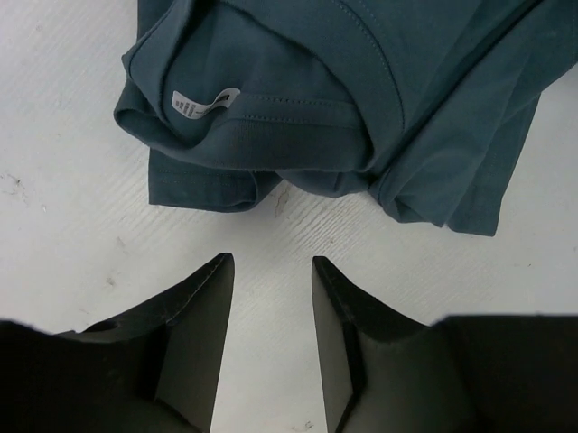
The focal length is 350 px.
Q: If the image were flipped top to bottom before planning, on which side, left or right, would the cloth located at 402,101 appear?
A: right
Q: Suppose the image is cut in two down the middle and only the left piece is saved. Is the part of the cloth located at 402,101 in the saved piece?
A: no
